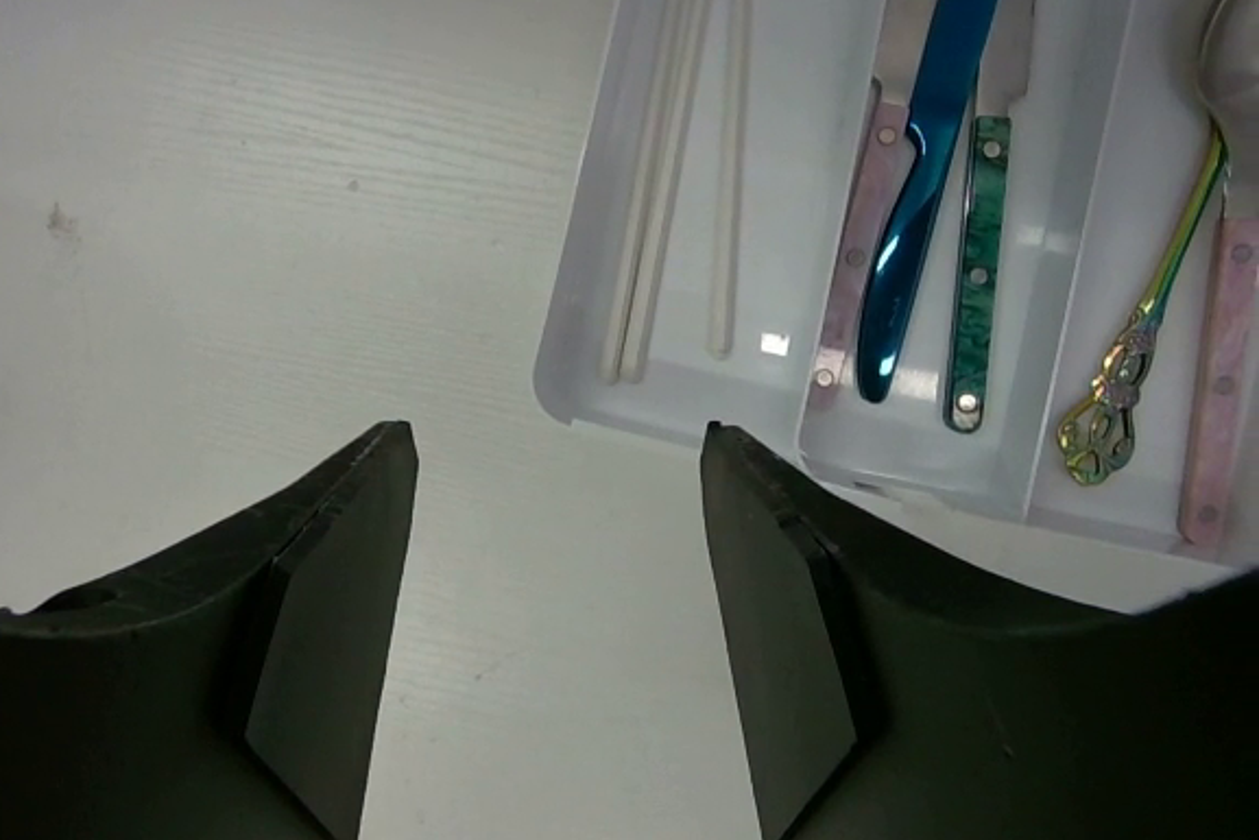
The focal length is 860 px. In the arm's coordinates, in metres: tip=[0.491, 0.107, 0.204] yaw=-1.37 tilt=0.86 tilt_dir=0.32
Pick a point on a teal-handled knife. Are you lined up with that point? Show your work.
Teal-handled knife: at (976, 271)
Spot straight below the gripper: (632, 374)
Offset right in the image ≈ 0.125 m
Offset up in the image ≈ 0.037 m
Image right, in the arm's axes = (cos(yaw), sin(yaw)) = (cos(-1.37), sin(-1.37)) = (0.199, -0.980)
Image up, in the arm's axes = (-sin(yaw), cos(yaw)) = (0.980, 0.199)
Move = offset right * image right + offset up * image up = 0.125 * (0.199, -0.980) + 0.037 * (0.980, 0.199) = (0.061, -0.115) m
Goal = tip + move = (0.491, 0.107) + (0.061, -0.115) = (0.552, -0.008) m
Length of the move = sqrt(0.061^2 + (-0.115)^2) = 0.130 m
Lined up (within 0.02 m)? 0.130 >= 0.02, so no
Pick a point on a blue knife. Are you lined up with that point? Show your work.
Blue knife: at (945, 86)
Spot straight below the gripper: (632, 374)
Offset right in the image ≈ 0.115 m
Offset up in the image ≈ 0.104 m
Image right, in the arm's axes = (cos(yaw), sin(yaw)) = (cos(-1.37), sin(-1.37)) = (0.199, -0.980)
Image up, in the arm's axes = (-sin(yaw), cos(yaw)) = (0.980, 0.199)
Move = offset right * image right + offset up * image up = 0.115 * (0.199, -0.980) + 0.104 * (0.980, 0.199) = (0.125, -0.092) m
Goal = tip + move = (0.491, 0.107) + (0.125, -0.092) = (0.616, 0.015) m
Length of the move = sqrt(0.125^2 + (-0.092)^2) = 0.155 m
Lined up (within 0.02 m)? 0.155 >= 0.02, so no
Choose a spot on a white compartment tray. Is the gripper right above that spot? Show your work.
White compartment tray: at (601, 217)
Spot straight below the gripper: (632, 374)
Offset right in the image ≈ -0.012 m
Offset up in the image ≈ 0.062 m
Image right, in the arm's axes = (cos(yaw), sin(yaw)) = (cos(-1.37), sin(-1.37)) = (0.199, -0.980)
Image up, in the arm's axes = (-sin(yaw), cos(yaw)) = (0.980, 0.199)
Move = offset right * image right + offset up * image up = -0.012 * (0.199, -0.980) + 0.062 * (0.980, 0.199) = (0.058, 0.024) m
Goal = tip + move = (0.491, 0.107) + (0.058, 0.024) = (0.549, 0.131) m
Length of the move = sqrt(0.058^2 + 0.024^2) = 0.063 m
Lined up (within 0.02 m)? 0.063 >= 0.02, so no
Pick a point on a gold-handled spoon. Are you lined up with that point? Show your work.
Gold-handled spoon: at (1148, 324)
Spot straight below the gripper: (632, 374)
Offset right in the image ≈ 0.184 m
Offset up in the image ≈ 0.018 m
Image right, in the arm's axes = (cos(yaw), sin(yaw)) = (cos(-1.37), sin(-1.37)) = (0.199, -0.980)
Image up, in the arm's axes = (-sin(yaw), cos(yaw)) = (0.980, 0.199)
Move = offset right * image right + offset up * image up = 0.184 * (0.199, -0.980) + 0.018 * (0.980, 0.199) = (0.054, -0.177) m
Goal = tip + move = (0.491, 0.107) + (0.054, -0.177) = (0.545, -0.070) m
Length of the move = sqrt(0.054^2 + (-0.177)^2) = 0.185 m
Lined up (within 0.02 m)? 0.185 >= 0.02, so no
